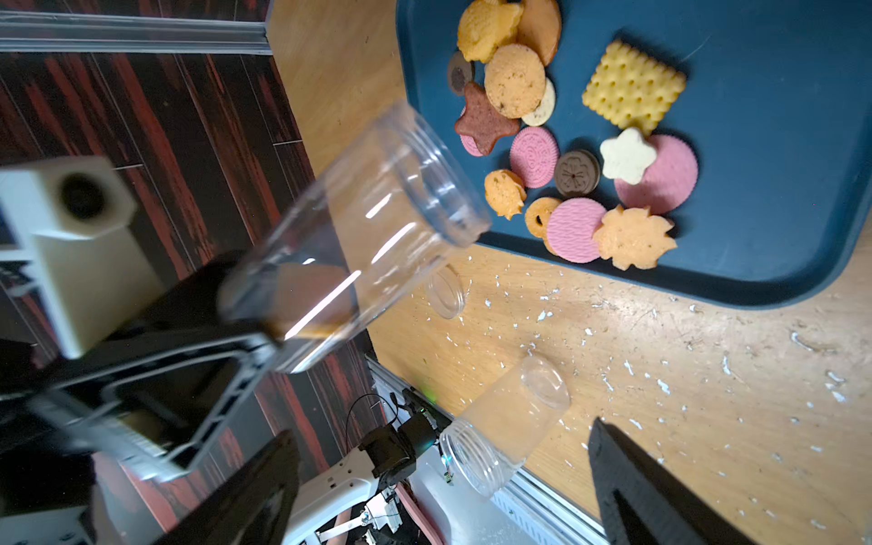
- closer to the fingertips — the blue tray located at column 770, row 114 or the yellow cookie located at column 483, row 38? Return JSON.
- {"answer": "blue tray"}
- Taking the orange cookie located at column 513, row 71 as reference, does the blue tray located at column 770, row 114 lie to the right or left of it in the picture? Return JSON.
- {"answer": "right"}
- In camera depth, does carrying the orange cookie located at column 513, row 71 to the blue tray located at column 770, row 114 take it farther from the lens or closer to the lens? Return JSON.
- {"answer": "closer"}
